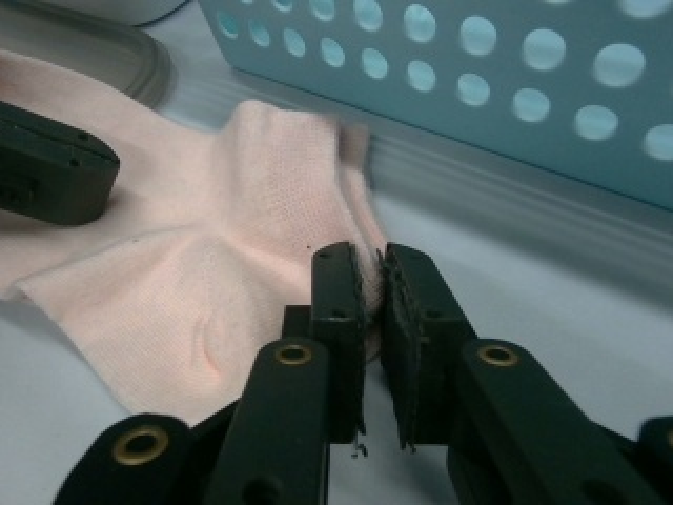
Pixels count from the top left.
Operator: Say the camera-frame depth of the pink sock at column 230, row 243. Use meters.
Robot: Approximately 0.110 m.
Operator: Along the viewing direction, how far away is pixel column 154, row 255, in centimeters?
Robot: 10.8 cm.
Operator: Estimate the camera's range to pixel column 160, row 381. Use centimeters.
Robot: That's 9.4 cm.
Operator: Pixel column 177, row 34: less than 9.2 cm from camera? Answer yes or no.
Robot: no
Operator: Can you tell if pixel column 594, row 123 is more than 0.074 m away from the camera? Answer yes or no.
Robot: yes
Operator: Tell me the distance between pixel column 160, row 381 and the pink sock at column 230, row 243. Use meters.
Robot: I get 0.035 m.
